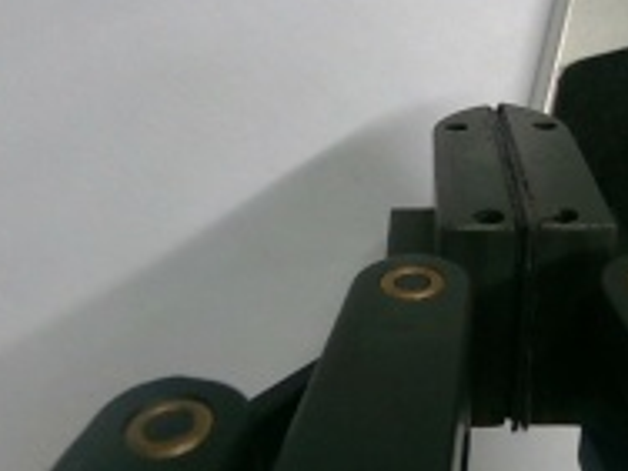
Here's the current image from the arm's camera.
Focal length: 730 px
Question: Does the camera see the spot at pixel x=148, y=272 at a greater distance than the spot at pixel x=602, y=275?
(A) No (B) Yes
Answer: (B)

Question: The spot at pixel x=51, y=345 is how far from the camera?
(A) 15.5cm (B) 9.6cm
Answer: (B)

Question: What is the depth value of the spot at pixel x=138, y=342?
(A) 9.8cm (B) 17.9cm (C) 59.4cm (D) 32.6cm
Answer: (A)

